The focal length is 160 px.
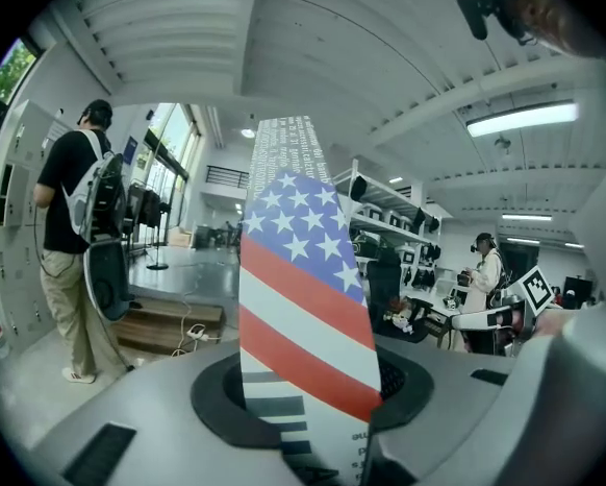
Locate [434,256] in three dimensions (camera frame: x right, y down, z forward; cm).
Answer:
(207.5, 18.0, 202.5)

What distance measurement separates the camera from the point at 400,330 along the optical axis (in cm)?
117.1

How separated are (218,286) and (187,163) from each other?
5783 mm

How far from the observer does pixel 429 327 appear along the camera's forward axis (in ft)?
4.51

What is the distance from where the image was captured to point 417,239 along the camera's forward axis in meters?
1.93

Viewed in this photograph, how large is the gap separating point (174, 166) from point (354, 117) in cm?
532.3

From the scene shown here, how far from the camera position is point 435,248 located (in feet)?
6.69

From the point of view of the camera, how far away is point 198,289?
1805 mm

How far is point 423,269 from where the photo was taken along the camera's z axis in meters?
2.02

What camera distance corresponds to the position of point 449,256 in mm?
4384

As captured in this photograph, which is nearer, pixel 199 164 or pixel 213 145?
pixel 199 164

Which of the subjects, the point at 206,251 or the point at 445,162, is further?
the point at 206,251

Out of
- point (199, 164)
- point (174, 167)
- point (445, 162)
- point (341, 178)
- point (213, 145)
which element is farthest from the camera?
point (213, 145)

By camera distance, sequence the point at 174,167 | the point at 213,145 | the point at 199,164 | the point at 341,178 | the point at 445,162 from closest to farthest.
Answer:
the point at 341,178, the point at 445,162, the point at 174,167, the point at 199,164, the point at 213,145

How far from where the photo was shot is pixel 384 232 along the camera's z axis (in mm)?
2030

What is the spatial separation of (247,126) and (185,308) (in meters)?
6.84

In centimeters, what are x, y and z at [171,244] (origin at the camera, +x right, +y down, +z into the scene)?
(-440.1, -0.7, 445.7)

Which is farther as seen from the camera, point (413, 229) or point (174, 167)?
point (174, 167)

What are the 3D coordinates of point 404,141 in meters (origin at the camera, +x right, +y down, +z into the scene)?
(1.574, -1.641, 1.997)

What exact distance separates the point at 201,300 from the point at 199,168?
20.915 ft

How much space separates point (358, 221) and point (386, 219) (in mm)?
487

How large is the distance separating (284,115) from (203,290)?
8.339 ft

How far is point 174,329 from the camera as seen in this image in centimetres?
114.9
